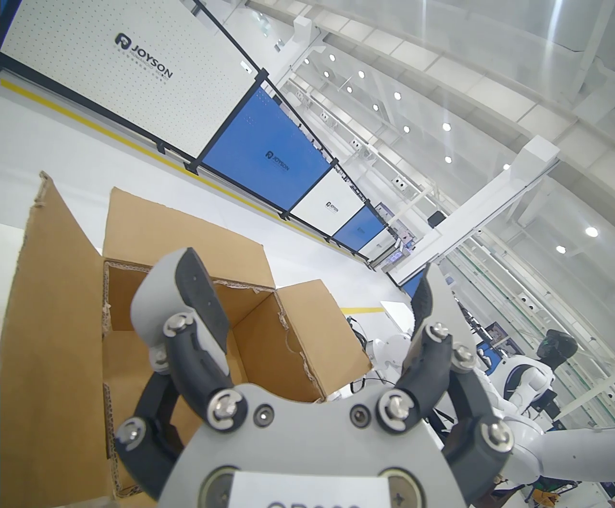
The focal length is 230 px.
> How far does the camera sit from point 327,219, in meters? Return JSON.
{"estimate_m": 4.22}
> Please report the distance between the lens and point 515,197. In meters, please. Return JSON.
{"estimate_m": 5.77}
> Which has the lower depth value, point 509,117 or point 275,309? Return JSON.
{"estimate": "point 275,309"}
> What distance is point 543,167 from the camera at, in meters? Return JSON.
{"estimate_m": 5.05}
> Give me the depth of point 94,77. In meters, please. Return JSON.
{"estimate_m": 1.48}
> please estimate depth for point 181,39
In meters, please. Return JSON.
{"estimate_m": 1.56}
